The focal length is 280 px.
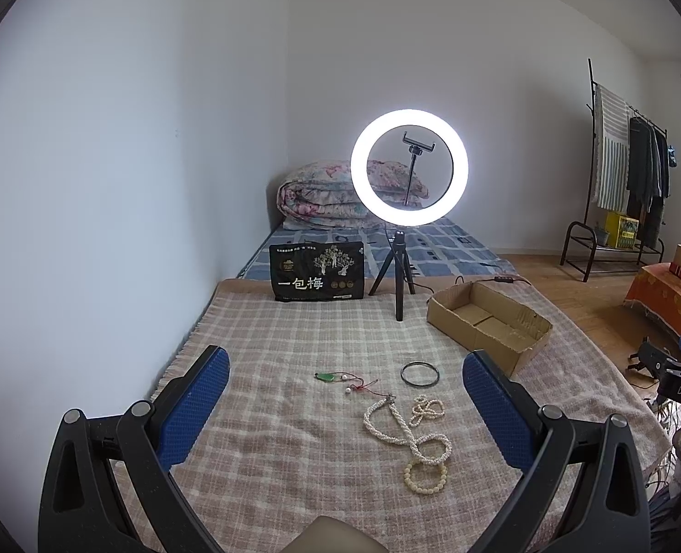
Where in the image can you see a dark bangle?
(419,373)

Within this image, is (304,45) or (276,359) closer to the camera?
(276,359)

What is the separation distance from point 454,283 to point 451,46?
1.671 m

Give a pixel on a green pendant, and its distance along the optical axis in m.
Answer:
[326,377], 0.476 m

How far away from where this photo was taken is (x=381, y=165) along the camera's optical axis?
1.302m

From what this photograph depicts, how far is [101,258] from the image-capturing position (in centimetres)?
31.1

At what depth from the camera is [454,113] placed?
152.9 centimetres

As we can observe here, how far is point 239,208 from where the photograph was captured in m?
0.923

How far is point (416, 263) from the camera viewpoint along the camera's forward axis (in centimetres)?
98.8

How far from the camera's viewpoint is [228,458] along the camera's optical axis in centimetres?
31.4

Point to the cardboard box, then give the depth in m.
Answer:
[489,322], 0.597 m

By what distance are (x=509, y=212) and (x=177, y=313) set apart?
84.02 inches

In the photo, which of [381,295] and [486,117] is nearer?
[381,295]

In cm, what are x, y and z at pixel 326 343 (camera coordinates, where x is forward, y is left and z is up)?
(56.3, 2.9, -13.6)

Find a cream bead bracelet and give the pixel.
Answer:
(426, 474)

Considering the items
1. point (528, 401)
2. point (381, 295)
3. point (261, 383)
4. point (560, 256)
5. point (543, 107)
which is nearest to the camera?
point (528, 401)

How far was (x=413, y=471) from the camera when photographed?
30.2cm

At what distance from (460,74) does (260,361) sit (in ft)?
6.489

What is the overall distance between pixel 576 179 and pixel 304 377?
252.8 cm

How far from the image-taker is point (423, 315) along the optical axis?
652 millimetres

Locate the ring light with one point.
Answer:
(410, 160)

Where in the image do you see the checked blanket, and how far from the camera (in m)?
(296,329), 0.606 m

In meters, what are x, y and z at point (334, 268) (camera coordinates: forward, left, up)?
(0.701, 0.014, 0.020)
